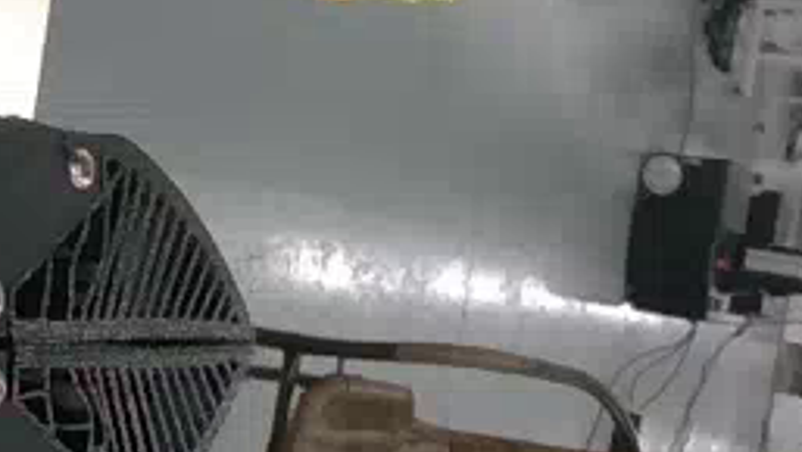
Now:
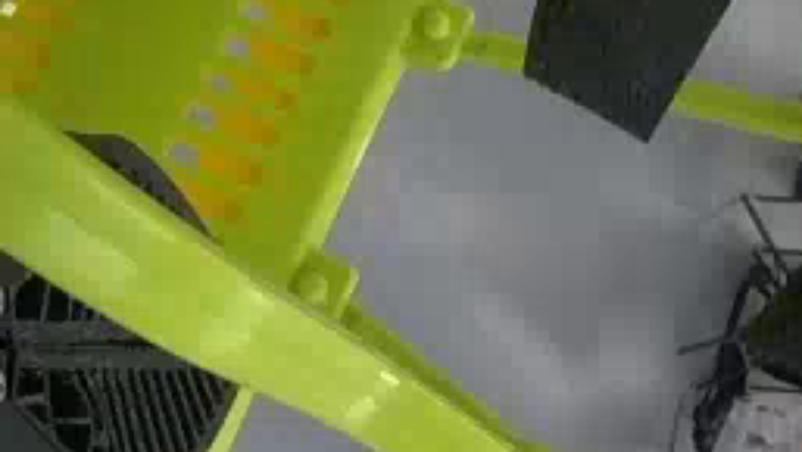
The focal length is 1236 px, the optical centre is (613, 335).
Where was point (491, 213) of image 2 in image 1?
out of view
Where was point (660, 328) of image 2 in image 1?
out of view
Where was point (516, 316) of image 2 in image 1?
out of view
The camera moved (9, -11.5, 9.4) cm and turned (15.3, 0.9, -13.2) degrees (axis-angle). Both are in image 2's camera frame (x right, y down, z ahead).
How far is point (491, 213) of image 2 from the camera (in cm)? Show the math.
In image 1: out of view, so can't triangulate
Depth by eye ~ 267.7 cm
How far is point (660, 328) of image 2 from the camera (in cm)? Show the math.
In image 1: out of view, so can't triangulate
Depth by eye ~ 423.8 cm
